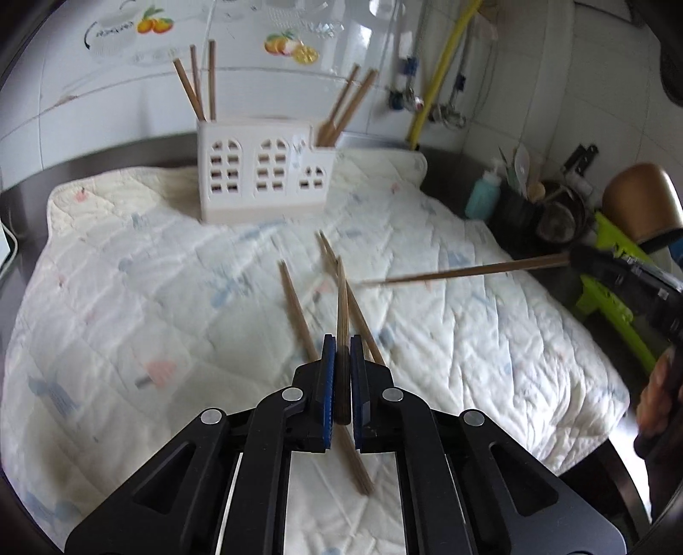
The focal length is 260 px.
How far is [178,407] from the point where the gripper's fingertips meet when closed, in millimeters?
130

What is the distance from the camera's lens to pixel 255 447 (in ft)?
0.18

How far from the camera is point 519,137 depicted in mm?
467

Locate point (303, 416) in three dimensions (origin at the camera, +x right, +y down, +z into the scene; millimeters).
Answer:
(-13, 43, 73)

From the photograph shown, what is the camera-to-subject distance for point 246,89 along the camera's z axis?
1.086 ft

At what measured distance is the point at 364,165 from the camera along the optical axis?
0.49 meters

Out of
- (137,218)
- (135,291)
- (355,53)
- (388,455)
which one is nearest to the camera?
(388,455)

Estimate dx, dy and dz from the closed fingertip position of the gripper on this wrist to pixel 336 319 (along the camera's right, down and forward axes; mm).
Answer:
(-7, 5, 109)

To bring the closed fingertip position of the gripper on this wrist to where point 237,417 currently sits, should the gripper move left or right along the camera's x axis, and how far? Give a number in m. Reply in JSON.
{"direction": "left", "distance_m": 0.034}

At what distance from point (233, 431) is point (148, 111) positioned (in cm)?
46.2

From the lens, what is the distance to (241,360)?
0.18 metres

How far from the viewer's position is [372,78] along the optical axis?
24.2cm

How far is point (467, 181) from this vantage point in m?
0.63

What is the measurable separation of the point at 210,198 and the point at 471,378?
14.39 inches

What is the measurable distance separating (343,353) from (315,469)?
90 mm

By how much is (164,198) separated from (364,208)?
1.130 ft

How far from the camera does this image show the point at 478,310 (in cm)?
28.5

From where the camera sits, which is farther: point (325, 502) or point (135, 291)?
point (135, 291)

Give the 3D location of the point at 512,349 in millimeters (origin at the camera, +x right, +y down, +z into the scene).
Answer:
(188, 82, 243)

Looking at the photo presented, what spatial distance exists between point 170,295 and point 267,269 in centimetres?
10.9

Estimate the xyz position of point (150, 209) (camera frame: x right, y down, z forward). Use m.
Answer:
(-0.307, -0.106, 0.326)

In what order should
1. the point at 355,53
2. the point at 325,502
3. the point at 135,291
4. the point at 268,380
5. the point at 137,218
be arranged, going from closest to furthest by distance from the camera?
the point at 325,502
the point at 268,380
the point at 135,291
the point at 137,218
the point at 355,53

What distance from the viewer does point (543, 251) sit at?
1.665ft

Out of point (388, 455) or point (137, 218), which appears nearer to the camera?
point (388, 455)

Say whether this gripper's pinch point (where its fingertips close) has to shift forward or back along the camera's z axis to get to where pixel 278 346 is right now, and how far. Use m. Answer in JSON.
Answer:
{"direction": "forward", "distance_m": 0.074}

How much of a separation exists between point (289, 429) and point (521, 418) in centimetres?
22.6
